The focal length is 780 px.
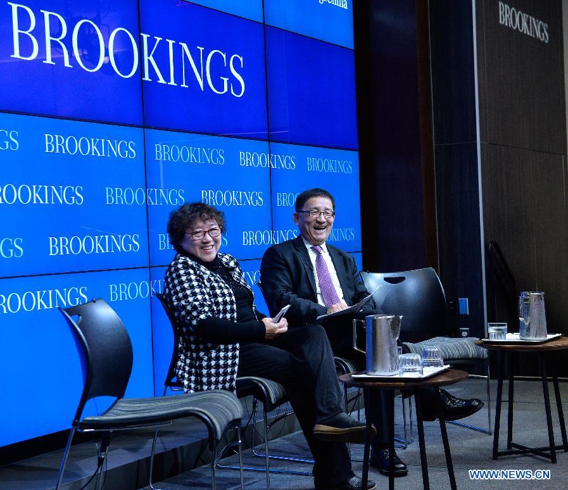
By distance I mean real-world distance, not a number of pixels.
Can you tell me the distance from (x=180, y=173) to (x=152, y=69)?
0.61 m

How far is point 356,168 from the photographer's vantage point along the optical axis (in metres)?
6.20

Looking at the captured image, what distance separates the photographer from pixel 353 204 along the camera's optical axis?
6.11m

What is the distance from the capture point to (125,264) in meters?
4.21

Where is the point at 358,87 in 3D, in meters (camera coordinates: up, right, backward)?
(1.28, 0.60, -6.32)

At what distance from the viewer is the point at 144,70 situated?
4.37 m

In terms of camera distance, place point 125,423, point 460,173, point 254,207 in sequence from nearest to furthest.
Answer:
point 125,423
point 254,207
point 460,173

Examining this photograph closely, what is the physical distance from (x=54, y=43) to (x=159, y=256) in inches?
50.1

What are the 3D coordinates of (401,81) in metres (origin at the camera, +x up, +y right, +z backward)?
(1.28, 0.92, -6.13)

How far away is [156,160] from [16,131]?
36.0 inches

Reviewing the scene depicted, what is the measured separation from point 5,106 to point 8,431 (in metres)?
1.51

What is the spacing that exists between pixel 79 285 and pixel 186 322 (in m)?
0.90

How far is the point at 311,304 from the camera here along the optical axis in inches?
153

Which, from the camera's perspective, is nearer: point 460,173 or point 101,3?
point 101,3

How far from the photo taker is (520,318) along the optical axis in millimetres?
3717

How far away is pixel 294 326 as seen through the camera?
13.1ft

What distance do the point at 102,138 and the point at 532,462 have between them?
8.80 ft

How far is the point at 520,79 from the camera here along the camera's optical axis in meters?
6.51

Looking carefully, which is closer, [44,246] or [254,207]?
[44,246]

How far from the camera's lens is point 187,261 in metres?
3.43

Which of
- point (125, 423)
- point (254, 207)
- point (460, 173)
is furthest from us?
point (460, 173)

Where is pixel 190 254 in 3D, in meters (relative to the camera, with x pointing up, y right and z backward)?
(-0.04, -0.42, -3.54)

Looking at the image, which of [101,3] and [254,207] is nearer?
[101,3]
